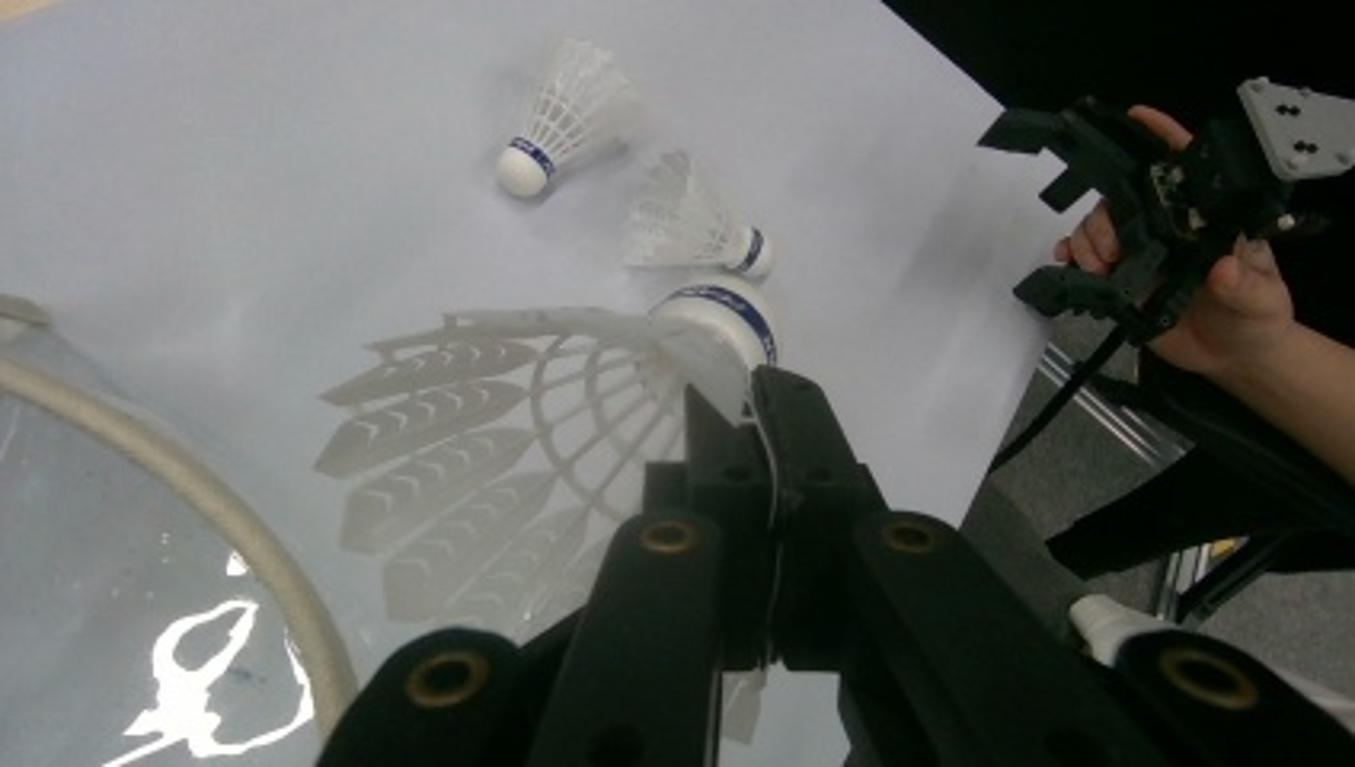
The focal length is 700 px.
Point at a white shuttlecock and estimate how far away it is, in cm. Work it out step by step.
Location: (580, 113)
Endpoints: (526, 107), (605, 142)
Apparent size = √((605 − 526)² + (142 − 107)²) = 86 px
Actual size ≈ 4.3 cm
Depth = focal length × actual size / apparent size = 700 × 4.3 / 86 = 35.0 cm
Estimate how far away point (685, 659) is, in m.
0.05
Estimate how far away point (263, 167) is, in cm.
31.7
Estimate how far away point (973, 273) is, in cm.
46.1
